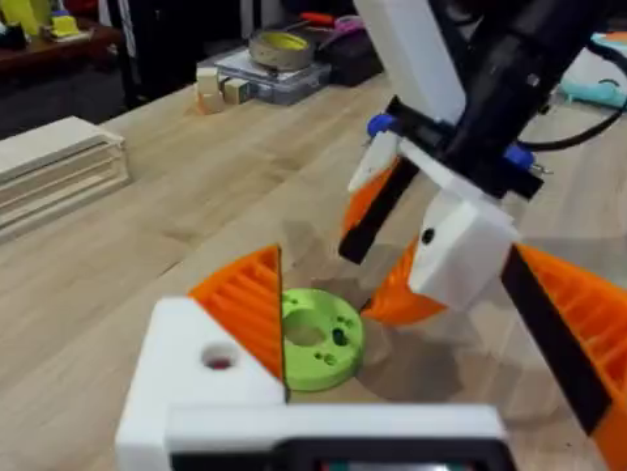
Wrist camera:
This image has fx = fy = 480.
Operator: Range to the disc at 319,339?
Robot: 14.6 inches.
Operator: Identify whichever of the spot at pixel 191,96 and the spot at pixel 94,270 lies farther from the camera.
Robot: The spot at pixel 191,96.
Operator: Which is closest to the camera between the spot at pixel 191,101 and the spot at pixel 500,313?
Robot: The spot at pixel 500,313.
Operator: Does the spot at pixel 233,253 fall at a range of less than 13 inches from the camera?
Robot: Nope.
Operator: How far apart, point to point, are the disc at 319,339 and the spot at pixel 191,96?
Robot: 21.6 inches.
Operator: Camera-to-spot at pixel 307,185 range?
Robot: 22.0 inches.
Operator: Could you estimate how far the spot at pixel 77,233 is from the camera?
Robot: 18.5 inches.
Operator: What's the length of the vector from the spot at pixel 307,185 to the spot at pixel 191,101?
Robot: 12.5 inches.
